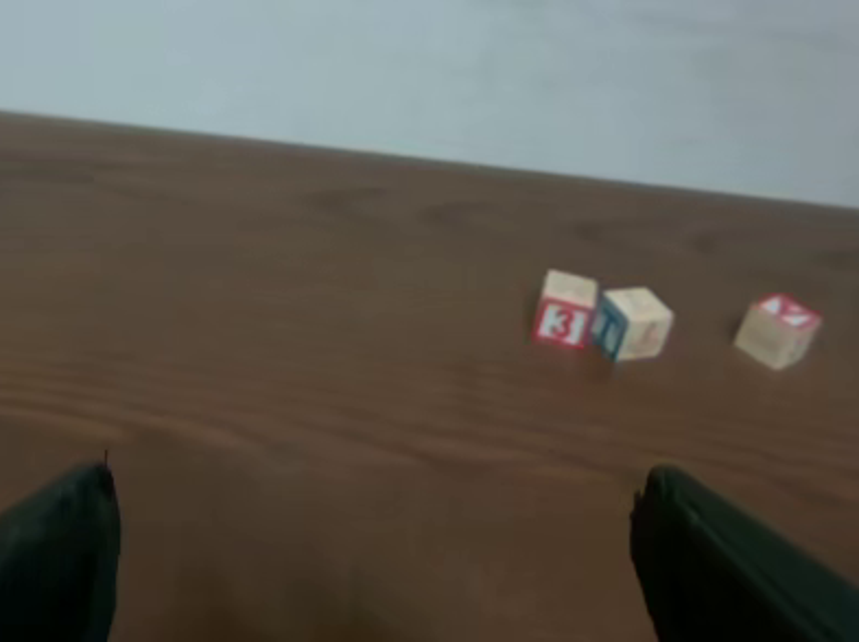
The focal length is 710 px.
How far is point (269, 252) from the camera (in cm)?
46.3
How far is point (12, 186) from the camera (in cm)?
50.0
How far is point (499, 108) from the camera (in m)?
0.592
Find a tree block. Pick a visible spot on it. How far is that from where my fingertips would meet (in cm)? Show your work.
Where the fingertips would meet: at (371, 501), depth ≈ 9.5 cm
Tree block: at (779, 328), depth ≈ 40.4 cm
Ahead = object depth - fingertip depth = 40.4 - 9.5 = 30.9 cm
Right of the fingertips ≈ 23.1 cm
Down from the fingertips ≈ 1.1 cm
Distance = sqrt(ahead^2 + right^2 + down^2) = sqrt(30.9^2 + 23.1^2 + 1.1^2) = 38.6 cm
